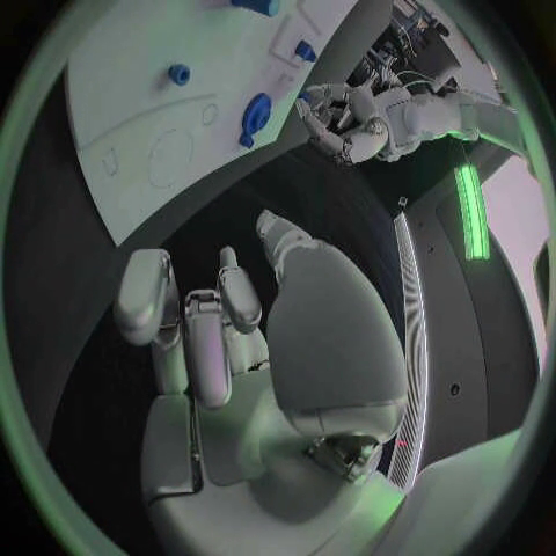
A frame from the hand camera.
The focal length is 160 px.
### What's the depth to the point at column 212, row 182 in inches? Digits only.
10.6

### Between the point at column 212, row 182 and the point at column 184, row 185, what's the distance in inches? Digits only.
4.1

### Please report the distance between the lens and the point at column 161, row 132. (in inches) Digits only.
3.8

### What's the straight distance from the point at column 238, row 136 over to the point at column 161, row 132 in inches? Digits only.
5.5

